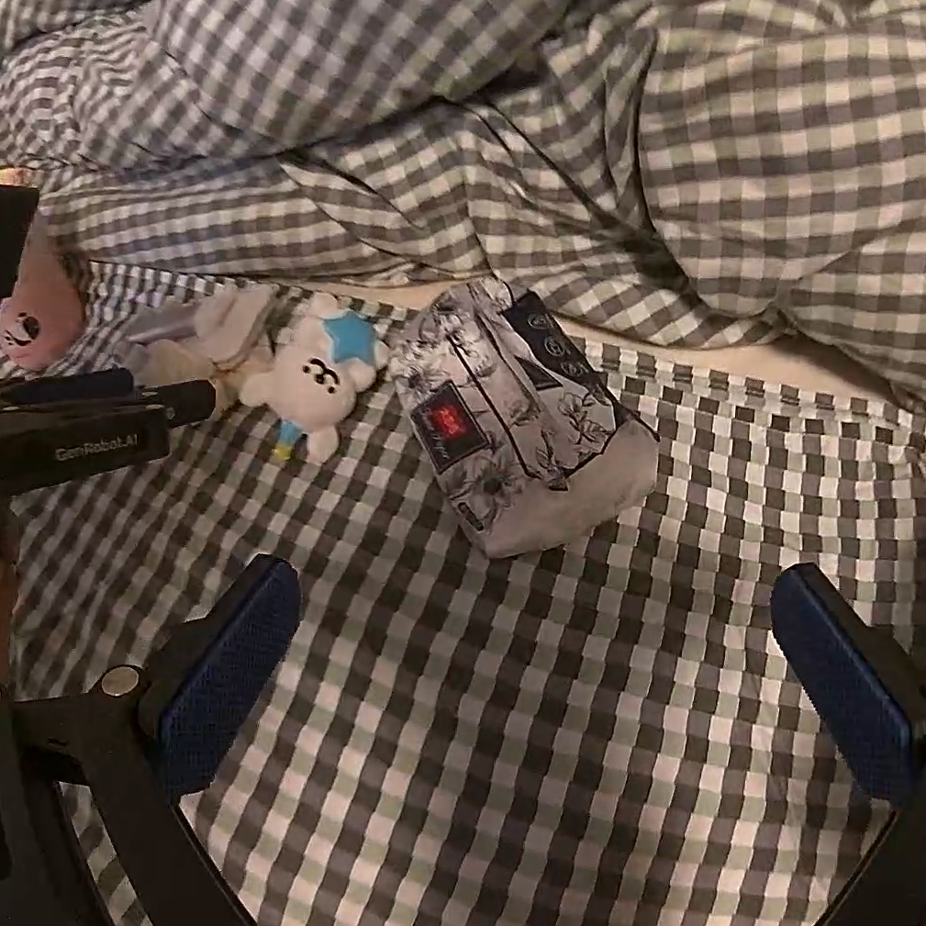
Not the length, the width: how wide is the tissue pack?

Looks like 3.2 inches.

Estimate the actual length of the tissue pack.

Around 4.8 inches long.

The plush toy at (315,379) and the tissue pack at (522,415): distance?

Just about 3.8 inches.

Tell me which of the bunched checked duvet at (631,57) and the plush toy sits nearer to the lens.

The bunched checked duvet is closest.

